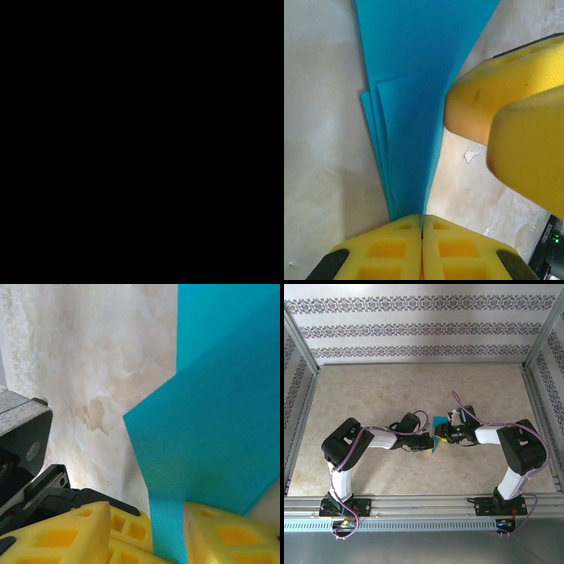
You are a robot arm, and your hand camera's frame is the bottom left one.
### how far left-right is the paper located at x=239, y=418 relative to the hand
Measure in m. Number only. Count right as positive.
+0.028

